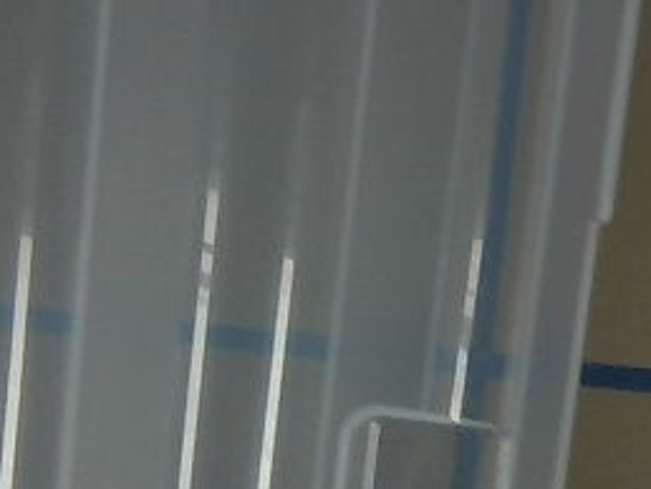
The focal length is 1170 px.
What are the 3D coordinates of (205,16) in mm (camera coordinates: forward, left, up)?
(471, 44, 87)

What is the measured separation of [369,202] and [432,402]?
8.3 cm

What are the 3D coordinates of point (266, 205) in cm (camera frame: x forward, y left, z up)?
(47.2, 2.3, 1.5)

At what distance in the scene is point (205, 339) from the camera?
478 millimetres

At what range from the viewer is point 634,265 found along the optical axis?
1.496 feet

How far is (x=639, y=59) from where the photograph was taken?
1.483ft

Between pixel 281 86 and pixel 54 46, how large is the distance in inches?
3.42

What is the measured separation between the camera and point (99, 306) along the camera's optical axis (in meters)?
0.48

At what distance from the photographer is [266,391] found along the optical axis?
0.48m

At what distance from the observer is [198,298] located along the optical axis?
477 mm

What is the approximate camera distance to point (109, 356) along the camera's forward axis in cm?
48.3

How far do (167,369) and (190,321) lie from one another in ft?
0.07

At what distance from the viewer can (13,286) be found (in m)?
0.48

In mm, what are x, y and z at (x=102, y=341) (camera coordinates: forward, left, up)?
(483, 87, -39)

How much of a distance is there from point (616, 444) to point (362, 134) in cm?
16.0

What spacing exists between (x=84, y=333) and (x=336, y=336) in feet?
0.32

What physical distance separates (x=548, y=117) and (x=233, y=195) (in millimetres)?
127

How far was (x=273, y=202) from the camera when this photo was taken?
1.547ft
